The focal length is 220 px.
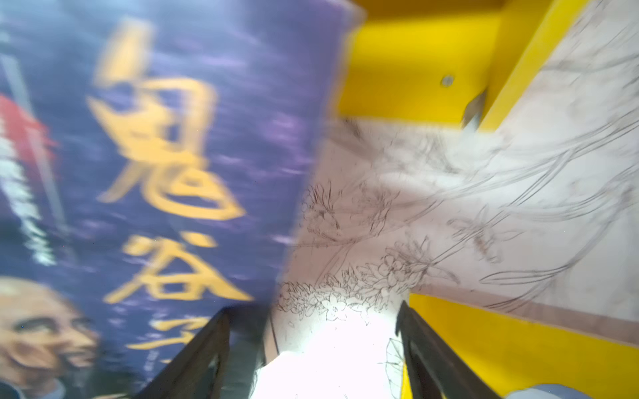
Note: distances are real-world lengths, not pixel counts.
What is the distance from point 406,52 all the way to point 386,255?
0.180 m

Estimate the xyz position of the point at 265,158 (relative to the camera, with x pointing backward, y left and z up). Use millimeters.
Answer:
(-67, 14, 10)

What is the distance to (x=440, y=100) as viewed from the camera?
7.62 inches

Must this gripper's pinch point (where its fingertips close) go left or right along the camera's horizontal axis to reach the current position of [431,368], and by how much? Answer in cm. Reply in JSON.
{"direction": "right", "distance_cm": 3.8}

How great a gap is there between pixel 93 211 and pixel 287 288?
0.540 feet

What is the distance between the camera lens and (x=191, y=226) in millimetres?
74

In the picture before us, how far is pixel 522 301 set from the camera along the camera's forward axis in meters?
0.151

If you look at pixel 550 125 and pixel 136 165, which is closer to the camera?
pixel 136 165

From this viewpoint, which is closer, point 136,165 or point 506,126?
point 136,165

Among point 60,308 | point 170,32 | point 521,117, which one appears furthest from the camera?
point 521,117

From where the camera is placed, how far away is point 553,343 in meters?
0.130

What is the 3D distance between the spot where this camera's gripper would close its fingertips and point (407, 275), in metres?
0.114

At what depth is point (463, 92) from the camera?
18.8 cm

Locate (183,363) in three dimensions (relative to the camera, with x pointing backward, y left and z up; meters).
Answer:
(-0.067, 0.039, -0.047)

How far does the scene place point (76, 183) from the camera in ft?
0.216

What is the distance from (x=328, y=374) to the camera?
0.179 m

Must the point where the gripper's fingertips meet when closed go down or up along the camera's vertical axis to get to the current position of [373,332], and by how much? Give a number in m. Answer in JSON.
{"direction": "down", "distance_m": 0.051}

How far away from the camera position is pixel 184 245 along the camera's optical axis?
0.252ft

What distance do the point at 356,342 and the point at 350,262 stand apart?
57 millimetres

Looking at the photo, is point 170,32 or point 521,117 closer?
point 170,32

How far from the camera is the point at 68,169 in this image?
0.210 ft

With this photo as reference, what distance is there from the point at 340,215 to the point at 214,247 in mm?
144

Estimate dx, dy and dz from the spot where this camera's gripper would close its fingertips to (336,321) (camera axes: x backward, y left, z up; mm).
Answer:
(-93, -20, -49)

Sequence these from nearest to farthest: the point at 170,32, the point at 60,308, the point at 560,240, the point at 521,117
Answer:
the point at 170,32 → the point at 60,308 → the point at 560,240 → the point at 521,117

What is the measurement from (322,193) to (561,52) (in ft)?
0.733

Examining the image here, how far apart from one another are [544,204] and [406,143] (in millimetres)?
105

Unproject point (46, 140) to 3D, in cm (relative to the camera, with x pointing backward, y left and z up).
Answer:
(-6.1, 7.2, 1.4)
